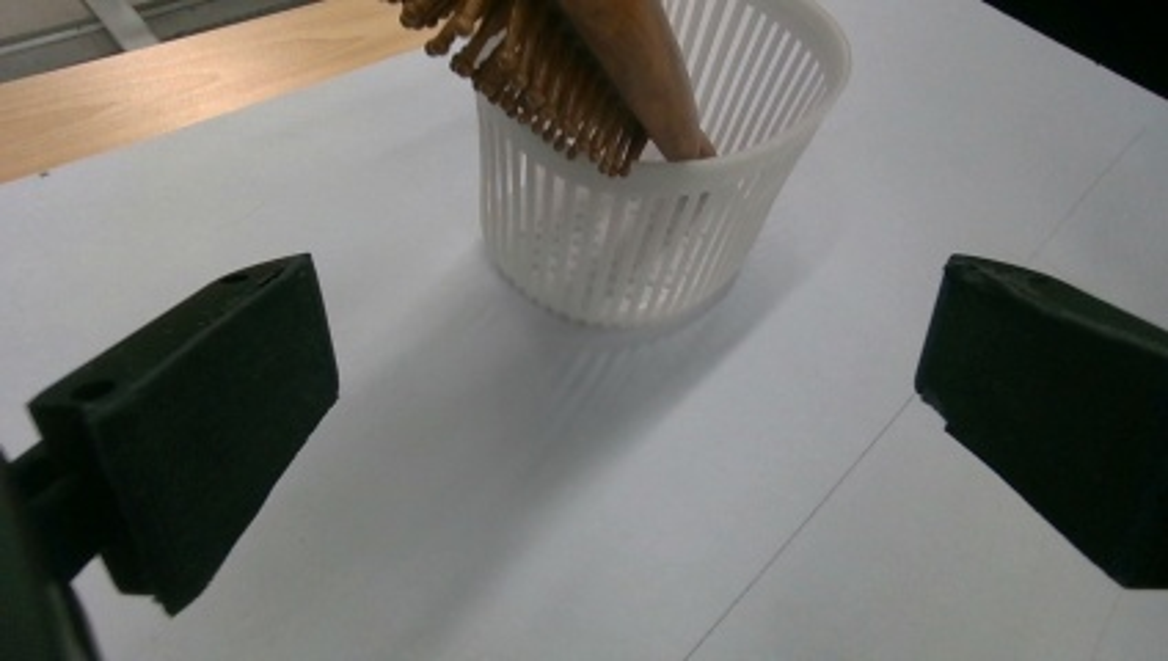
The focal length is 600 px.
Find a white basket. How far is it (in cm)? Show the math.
Pixel: (618, 249)
Opposite edges: (488, 254), (850, 65)
Size in pixels = √((850 - 488)² + (254 - 65)²) = 408 px
Physical size ≈ 14.6 cm
Distance = focal length × physical size / size in pixels = 600 × 14.6 / 408 = 21.5 cm
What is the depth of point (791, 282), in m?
0.273
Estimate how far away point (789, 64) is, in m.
0.235
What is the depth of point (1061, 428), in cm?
6.9
